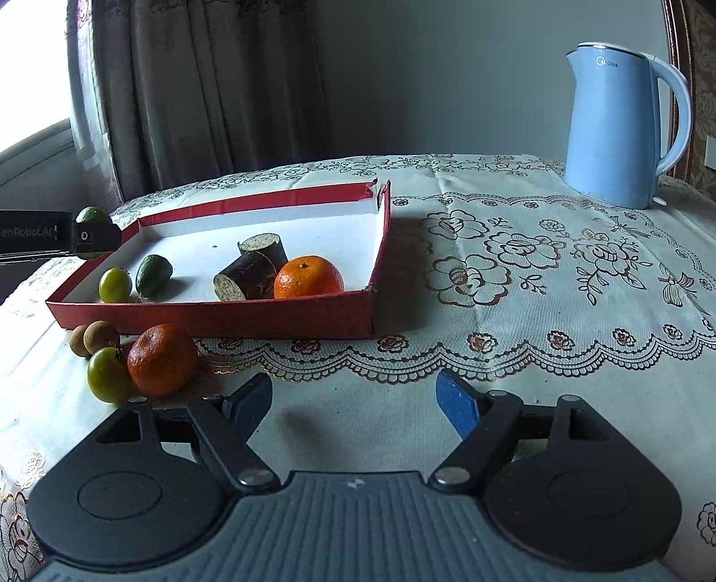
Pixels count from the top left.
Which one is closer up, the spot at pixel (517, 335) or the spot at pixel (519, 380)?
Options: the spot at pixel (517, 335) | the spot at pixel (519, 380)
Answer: the spot at pixel (519, 380)
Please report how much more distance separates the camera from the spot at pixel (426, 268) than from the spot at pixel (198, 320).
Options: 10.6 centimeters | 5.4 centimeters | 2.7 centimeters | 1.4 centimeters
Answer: 5.4 centimeters
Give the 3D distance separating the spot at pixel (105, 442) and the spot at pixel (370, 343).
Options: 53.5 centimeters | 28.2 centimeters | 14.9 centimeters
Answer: 14.9 centimeters
